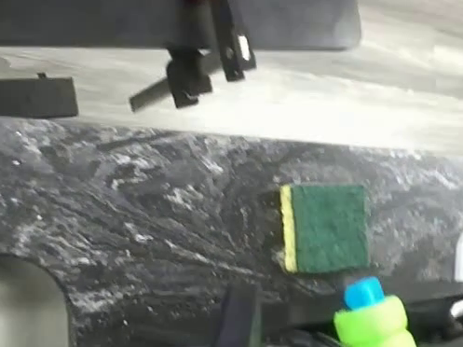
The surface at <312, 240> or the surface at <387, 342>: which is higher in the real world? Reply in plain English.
Of the surface at <312, 240> and the surface at <387, 342>, the surface at <387, 342> is higher.
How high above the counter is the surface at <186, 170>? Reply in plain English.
Relative to the counter, the height of the surface at <186, 170> is 0.0 cm.
